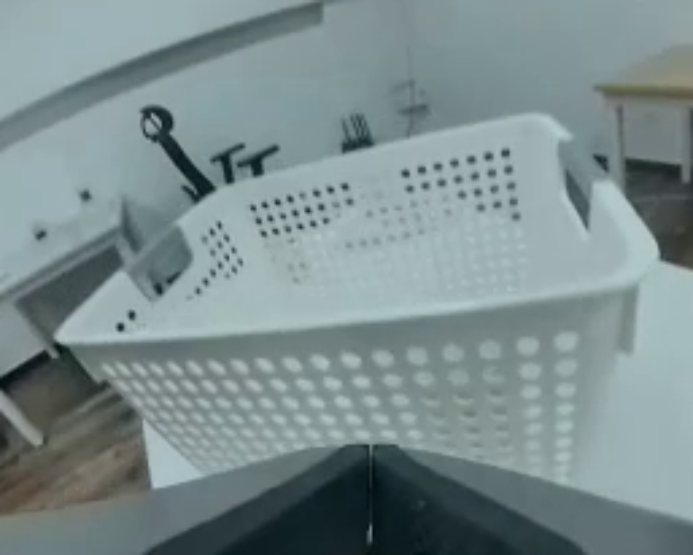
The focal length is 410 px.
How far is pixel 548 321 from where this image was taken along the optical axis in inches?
5.75

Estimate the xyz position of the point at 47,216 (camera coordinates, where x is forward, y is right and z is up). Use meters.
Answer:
(2.245, -1.876, 0.353)

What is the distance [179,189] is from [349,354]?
2.730 m

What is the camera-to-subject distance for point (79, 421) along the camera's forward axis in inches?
73.29

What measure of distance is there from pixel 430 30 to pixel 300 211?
3.071 meters

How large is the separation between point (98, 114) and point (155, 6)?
749mm

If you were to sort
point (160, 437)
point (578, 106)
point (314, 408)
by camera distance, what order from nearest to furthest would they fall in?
point (314, 408), point (160, 437), point (578, 106)

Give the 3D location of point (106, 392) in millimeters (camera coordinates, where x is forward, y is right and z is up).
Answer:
(2002, -1277, -620)

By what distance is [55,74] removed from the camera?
1.964 m

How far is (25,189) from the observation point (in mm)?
2130

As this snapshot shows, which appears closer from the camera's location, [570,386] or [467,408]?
[570,386]

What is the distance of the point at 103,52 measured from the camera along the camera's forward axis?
6.743ft

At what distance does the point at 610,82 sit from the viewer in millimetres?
1185

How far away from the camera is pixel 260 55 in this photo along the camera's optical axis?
2543mm

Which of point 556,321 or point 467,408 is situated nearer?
point 556,321

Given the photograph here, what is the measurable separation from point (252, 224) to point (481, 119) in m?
2.949

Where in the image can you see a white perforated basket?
[392,289]

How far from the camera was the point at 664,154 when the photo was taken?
187.3 centimetres
